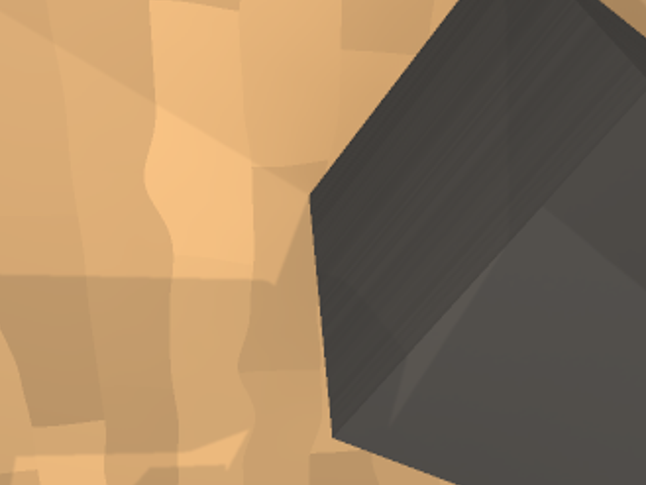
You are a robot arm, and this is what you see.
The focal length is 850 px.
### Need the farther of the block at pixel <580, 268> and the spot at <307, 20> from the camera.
the spot at <307, 20>

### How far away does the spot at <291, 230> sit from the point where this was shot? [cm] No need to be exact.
13 centimetres

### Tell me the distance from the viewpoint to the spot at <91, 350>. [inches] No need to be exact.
5 inches

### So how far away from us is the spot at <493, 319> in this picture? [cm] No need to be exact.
8 centimetres

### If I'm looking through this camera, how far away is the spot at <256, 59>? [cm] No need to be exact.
11 centimetres

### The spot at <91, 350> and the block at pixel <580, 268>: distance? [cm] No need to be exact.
9 centimetres

